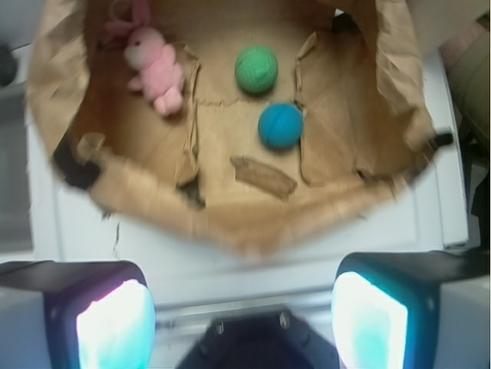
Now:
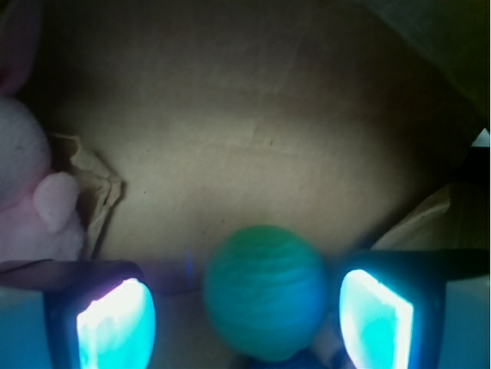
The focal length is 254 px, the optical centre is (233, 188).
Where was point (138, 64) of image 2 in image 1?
[198, 18]
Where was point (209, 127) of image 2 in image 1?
[226, 36]
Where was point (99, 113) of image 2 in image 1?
[185, 40]
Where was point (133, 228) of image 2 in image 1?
[206, 79]
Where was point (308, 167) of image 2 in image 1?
[268, 43]
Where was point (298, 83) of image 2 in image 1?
[255, 12]
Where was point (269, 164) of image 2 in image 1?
[252, 46]
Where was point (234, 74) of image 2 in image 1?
[232, 14]
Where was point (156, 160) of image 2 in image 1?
[209, 53]
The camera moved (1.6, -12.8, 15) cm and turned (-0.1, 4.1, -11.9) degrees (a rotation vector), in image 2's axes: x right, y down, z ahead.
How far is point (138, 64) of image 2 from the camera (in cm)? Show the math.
In image 1: (198, 18)
Lens distortion: too large to triangulate
Depth: about 8.5 cm
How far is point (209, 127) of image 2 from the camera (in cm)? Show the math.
In image 1: (226, 36)
Lens distortion: small
Corrected for the turn = (226, 36) rotated by (0.1, -4.1, 11.9) degrees = (240, 35)
Shift in y = 35 - 127 = -92 px
Pixels from centre = 35 - 188 = -153 px
Depth = (focal length * move down - pixels from centre * move ahead) / shift = (254 * (-12.8) - (-153) * 15) / (-92) = (-3251.2 - (-2295)) / (-92) = -956.2 / (-92) = 10.4 cm
